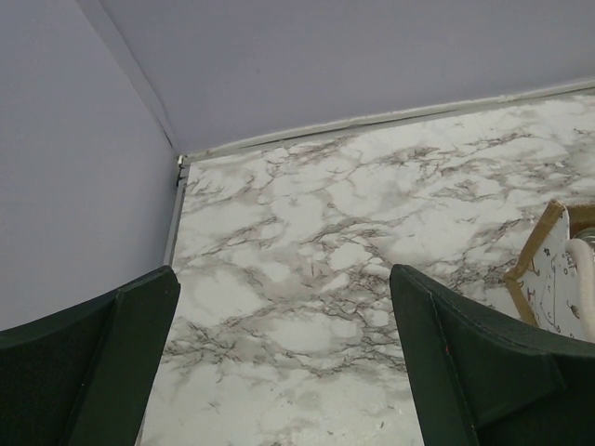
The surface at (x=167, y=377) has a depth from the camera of 45.2 centimetres.
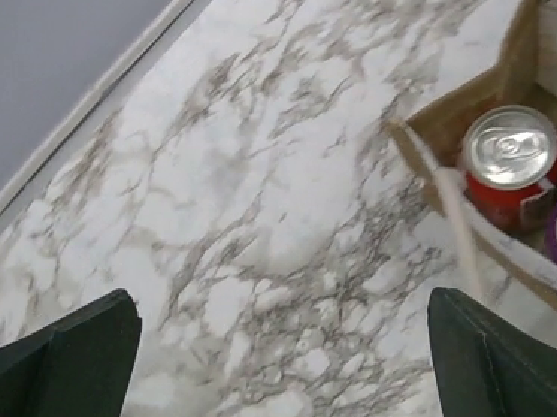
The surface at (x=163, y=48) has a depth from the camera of 62.7 centimetres.
